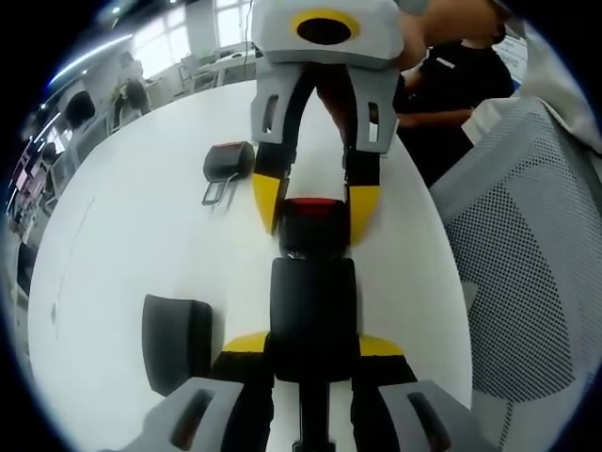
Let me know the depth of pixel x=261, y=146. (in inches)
4.9 in
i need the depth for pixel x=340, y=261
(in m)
0.111 m
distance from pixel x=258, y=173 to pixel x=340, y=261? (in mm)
82 mm
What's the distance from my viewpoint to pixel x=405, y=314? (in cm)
12.9 cm
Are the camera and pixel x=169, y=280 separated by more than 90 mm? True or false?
true
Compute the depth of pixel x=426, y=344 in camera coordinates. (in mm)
116 mm
